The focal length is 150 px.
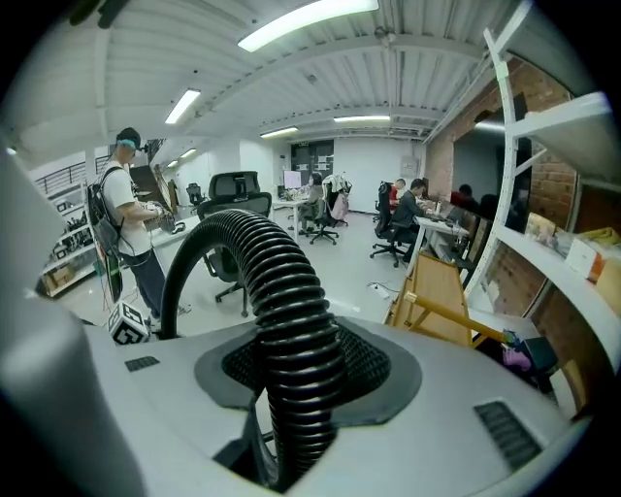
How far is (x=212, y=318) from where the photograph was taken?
1.159 metres

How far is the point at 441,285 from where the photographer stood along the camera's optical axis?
1.926ft

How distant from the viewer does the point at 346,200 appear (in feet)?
7.766

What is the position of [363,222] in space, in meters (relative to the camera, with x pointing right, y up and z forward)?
(1.621, 0.677, 4.079)

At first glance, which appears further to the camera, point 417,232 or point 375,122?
point 375,122

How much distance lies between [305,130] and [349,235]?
3697 mm

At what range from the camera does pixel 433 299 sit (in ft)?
1.674

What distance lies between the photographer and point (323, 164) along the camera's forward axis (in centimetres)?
518.9

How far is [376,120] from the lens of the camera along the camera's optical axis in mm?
3062

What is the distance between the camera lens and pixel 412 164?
3.742 metres

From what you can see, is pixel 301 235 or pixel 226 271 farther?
pixel 301 235

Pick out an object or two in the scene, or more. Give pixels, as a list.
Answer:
- hose [285, 321]

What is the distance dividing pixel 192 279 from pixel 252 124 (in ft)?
14.357

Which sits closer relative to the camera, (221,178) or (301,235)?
(221,178)

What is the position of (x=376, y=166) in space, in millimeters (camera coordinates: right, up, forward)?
(2332, 2673, 4316)

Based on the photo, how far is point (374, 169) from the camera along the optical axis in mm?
4394

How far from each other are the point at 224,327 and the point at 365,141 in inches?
232.18

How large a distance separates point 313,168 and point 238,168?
2.930 m
